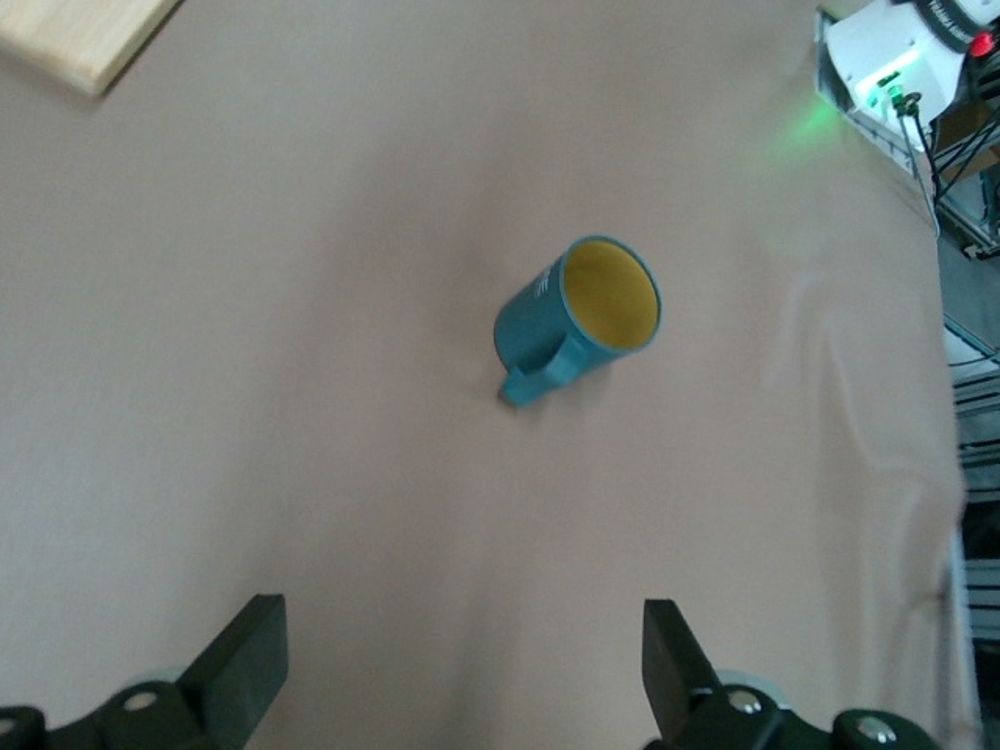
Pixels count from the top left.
How far forward along the gripper's pointing direction does the cutting board at column 82, row 39 sit relative to the gripper's fingertips (millimeters)? Just the number.

208

Distance of the dark teal cup at column 571, row 344 from the gripper fingertips (millimeters)? Just the number.

227

Where's the cutting board at column 82, row 39 relative to the claw, left or right?

left

